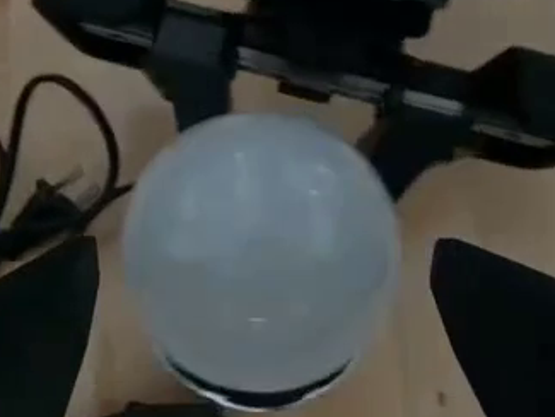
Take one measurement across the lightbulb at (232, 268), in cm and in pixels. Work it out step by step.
Physical size ≈ 5.2 cm
Edge pixels: (139, 302), (393, 211)
Apparent size = √((393 - 139)² + (302 - 211)²) = 270 px
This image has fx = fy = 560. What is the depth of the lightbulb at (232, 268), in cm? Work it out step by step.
Depth = focal length × physical size / apparent size = 560 × 5.2 / 270 = 10.8 cm
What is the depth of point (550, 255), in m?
0.234
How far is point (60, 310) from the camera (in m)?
0.087
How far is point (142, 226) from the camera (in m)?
0.109
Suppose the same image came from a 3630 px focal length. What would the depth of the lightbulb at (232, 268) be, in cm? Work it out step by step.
Depth = focal length × physical size / apparent size = 3630 × 5.2 / 270 = 69.9 cm
